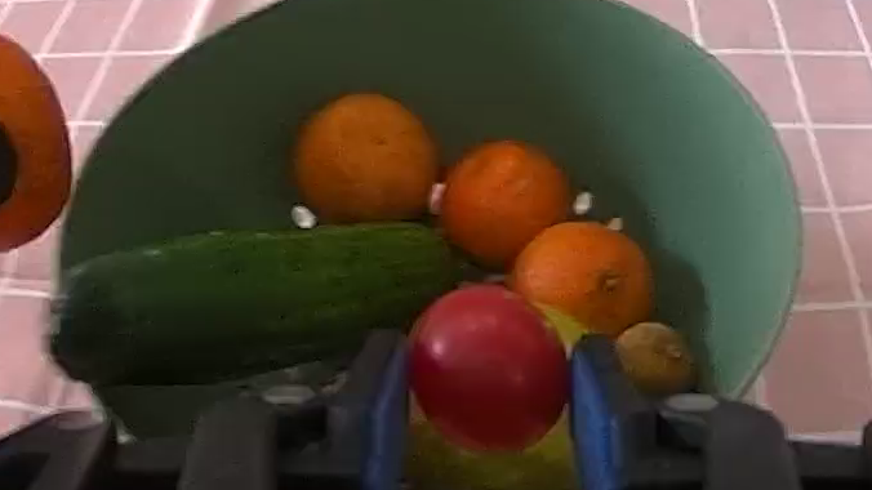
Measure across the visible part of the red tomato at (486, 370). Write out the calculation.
Physical size ≈ 2.2 cm
Edge pixels: (428, 419), (546, 321)
Size in pixels = √((546 - 428)² + (419 - 321)²) = 153 px
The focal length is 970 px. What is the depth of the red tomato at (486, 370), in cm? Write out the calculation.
Depth = focal length × physical size / size in pixels = 970 × 2.2 / 153 = 13.9 cm
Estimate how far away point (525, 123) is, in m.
0.33
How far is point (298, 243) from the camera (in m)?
0.25
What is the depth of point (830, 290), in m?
0.31
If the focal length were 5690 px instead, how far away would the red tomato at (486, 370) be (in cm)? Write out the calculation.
Depth = focal length × physical size / size in pixels = 5690 × 2.2 / 153 = 81.8 cm
